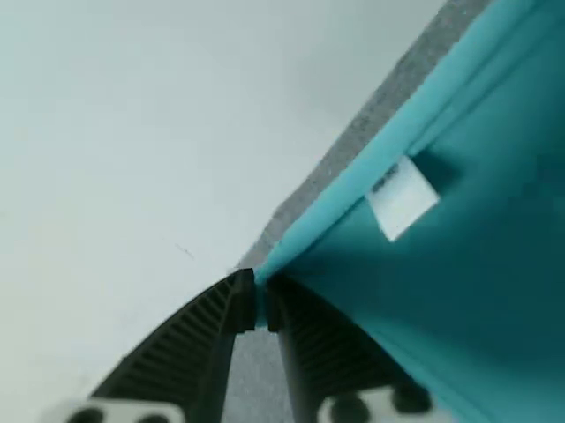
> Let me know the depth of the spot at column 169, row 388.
8.1 centimeters
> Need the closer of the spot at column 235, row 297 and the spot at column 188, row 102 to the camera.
the spot at column 235, row 297
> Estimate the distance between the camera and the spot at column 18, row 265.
28.3 centimeters
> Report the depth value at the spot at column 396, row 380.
8.4 centimeters
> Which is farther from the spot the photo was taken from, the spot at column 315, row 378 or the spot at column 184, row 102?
the spot at column 184, row 102
